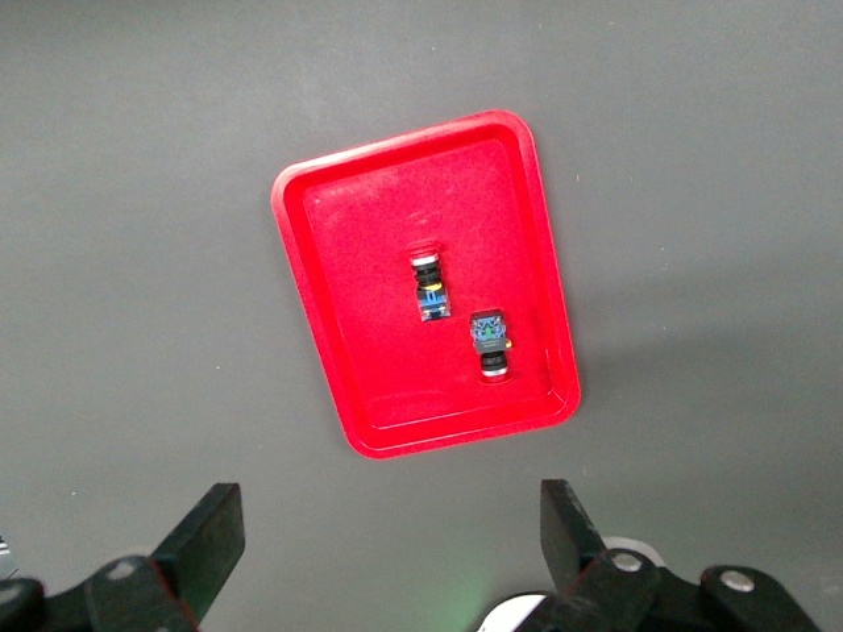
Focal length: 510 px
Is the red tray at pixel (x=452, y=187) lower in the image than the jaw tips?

no

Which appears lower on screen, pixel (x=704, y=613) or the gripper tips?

pixel (x=704, y=613)

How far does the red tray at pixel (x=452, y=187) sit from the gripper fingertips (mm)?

409 mm

